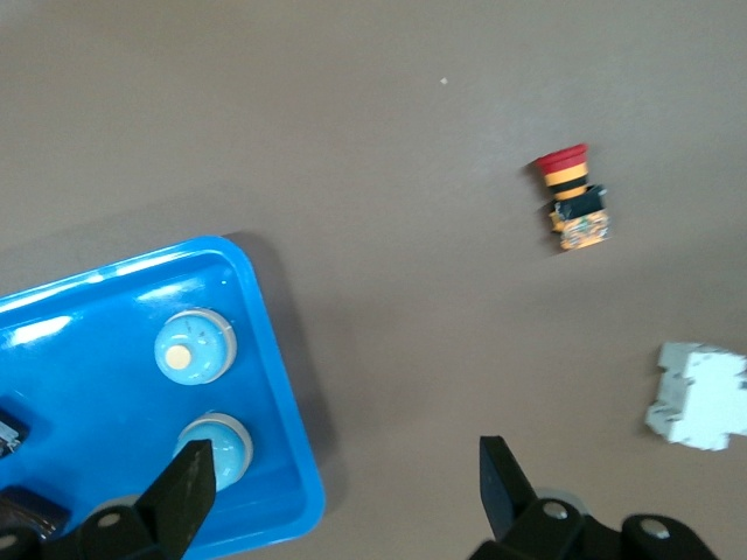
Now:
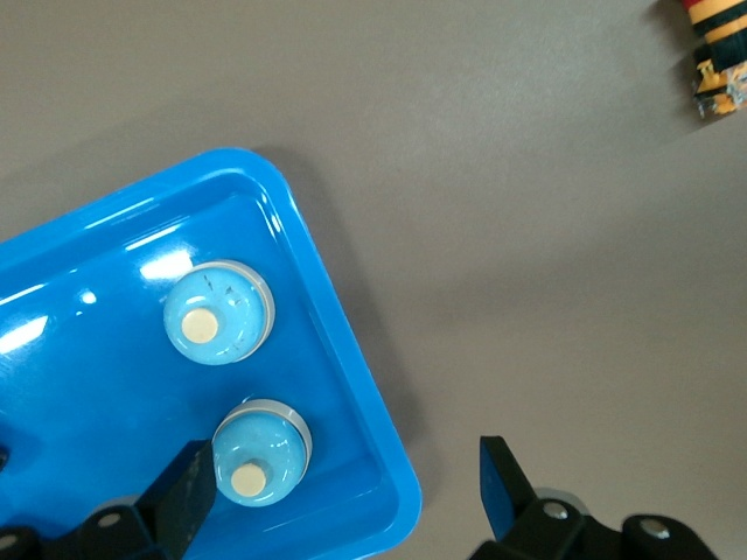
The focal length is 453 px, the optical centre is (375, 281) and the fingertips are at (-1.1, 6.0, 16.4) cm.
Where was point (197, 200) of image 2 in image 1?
[186, 267]
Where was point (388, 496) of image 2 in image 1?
[300, 498]
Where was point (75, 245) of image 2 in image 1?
[87, 292]
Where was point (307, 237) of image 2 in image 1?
[261, 303]
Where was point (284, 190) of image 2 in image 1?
[248, 270]
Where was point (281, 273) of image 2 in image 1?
[243, 323]
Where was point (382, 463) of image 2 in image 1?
[299, 473]
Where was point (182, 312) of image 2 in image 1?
[167, 345]
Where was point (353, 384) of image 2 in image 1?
[282, 410]
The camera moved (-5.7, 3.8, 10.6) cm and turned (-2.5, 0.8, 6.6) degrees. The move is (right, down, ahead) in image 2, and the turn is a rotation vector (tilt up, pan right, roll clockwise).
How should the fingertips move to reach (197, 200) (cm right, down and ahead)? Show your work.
Match in image 1: (186, 267)
Lens distortion: small
Without the rotation = (186, 267) rotated by (2.5, -0.8, -6.6) degrees = (177, 269)
Disparity in y = 269 - 200 = 69 px
Pixels from centre = 269 - 281 = -12 px
Depth = (focal length * move down - pixels from centre * move ahead) / disparity = (453 * 3.8 - (-12) * 10.6) / 69 = (1721.4 - (-127.2)) / 69 = 1848.6 / 69 = 26.8 cm
Right of the camera = (x - centre x) * depth / focal length = (197 - 375) * 26.8 / 453 = -10.5 cm
Down from the camera = (y - centre y) * depth / focal length = (200 - 281) * 26.8 / 453 = -4.8 cm
Offset = (right, down, depth) - fingertips = (-10.5, -4.8, 26.8) - (-1.1, 6.0, 16.4) = (-9.4, -10.8, 10.4) cm
Between the fingers? no
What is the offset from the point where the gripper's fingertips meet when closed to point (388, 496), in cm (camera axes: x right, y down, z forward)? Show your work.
Match in image 1: (300, 498)
Lens distortion: small
Without the rotation = (300, 498) rotated by (2.5, -0.8, -6.6) degrees = (319, 482)
Disparity in x = 319 - 388 = -69 px
Pixels from centre = 319 - 375 = -56 px
Depth = (focal length * move right - pixels from centre * move ahead) / disparity = (453 * (-5.7) - (-56) * 10.6) / (-69) = (-2582.1 - (-593.6)) / (-69) = -1988.5 / (-69) = 28.8 cm
Right of the camera = (x - centre x) * depth / focal length = (388 - 375) * 28.8 / 453 = 0.8 cm
Down from the camera = (y - centre y) * depth / focal length = (496 - 281) * 28.8 / 453 = 13.7 cm
Offset = (right, down, depth) - fingertips = (0.8, 13.7, 28.8) - (-1.1, 6.0, 16.4) = (1.9, 7.7, 12.4) cm
Between the fingers? no
